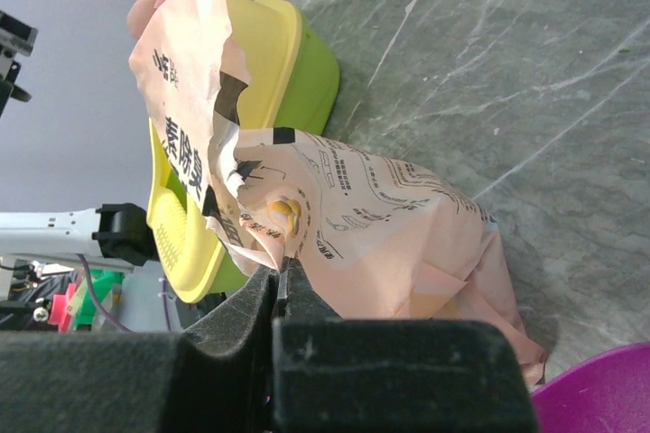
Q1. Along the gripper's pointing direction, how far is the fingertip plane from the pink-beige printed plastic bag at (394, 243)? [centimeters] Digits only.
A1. 2.3

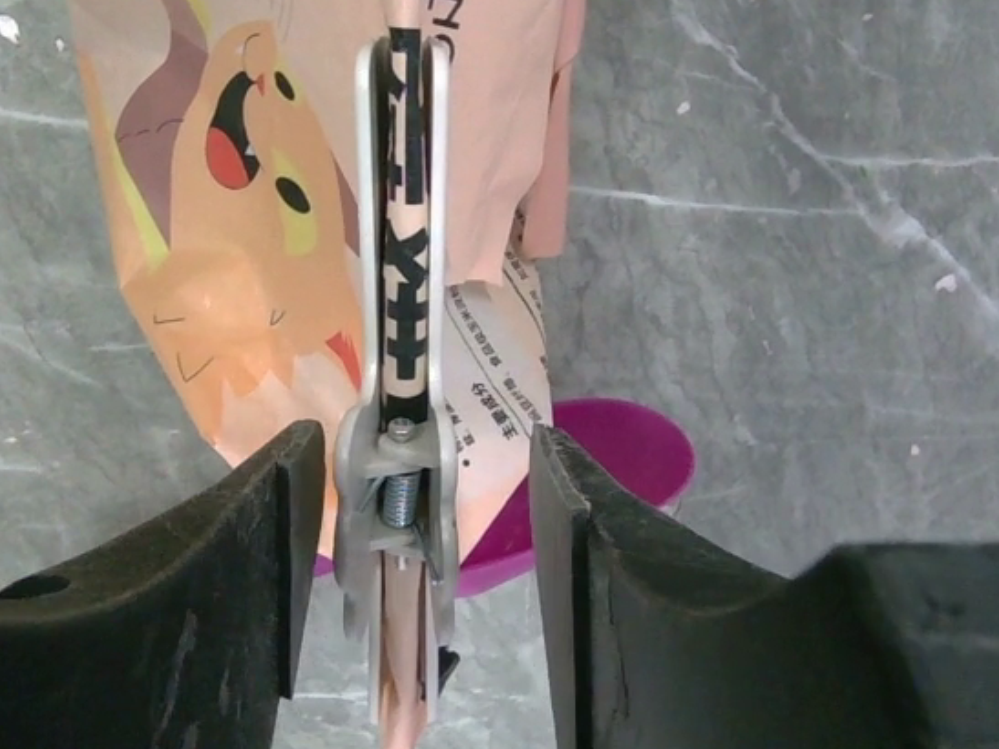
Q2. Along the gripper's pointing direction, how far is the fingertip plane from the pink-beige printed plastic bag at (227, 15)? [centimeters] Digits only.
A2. 8.1

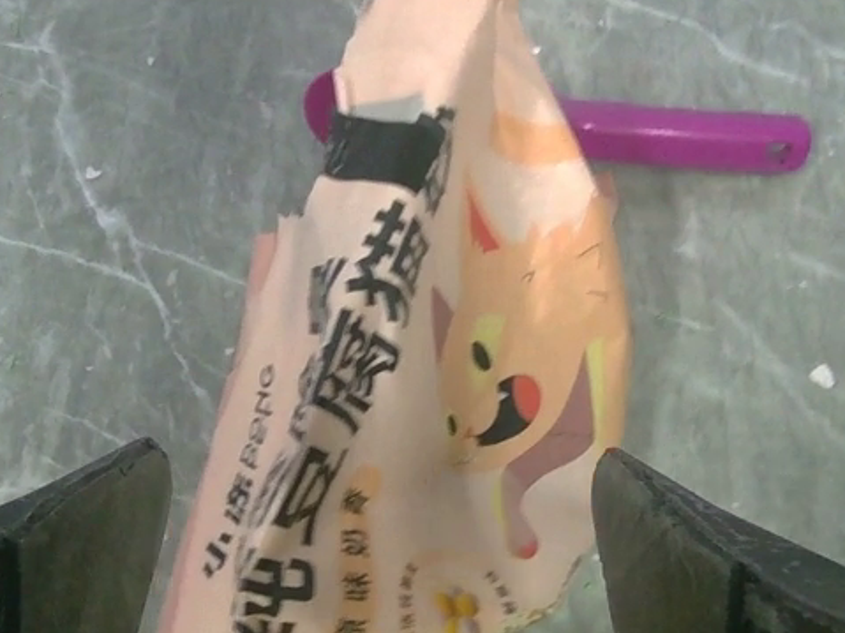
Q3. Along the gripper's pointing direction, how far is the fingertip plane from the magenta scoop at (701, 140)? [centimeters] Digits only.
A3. 21.7

